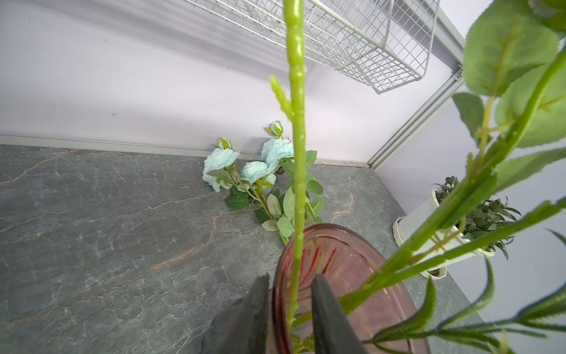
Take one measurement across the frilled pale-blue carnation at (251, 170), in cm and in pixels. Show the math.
Actual size ≈ 5.0 cm
Endpoints: (241, 177), (265, 163)
Size in pixels = √((265 − 241)² + (177 − 163)²) = 28 px
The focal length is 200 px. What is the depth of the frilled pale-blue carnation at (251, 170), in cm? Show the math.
Depth = focal length × actual size / size in pixels = 200 × 5.0 / 28 = 35.7 cm
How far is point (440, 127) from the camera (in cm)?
62.1
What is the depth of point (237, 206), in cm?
35.9
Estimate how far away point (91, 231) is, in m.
0.247
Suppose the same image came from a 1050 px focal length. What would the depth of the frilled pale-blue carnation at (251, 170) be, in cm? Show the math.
Depth = focal length × actual size / size in pixels = 1050 × 5.0 / 28 = 187.5 cm
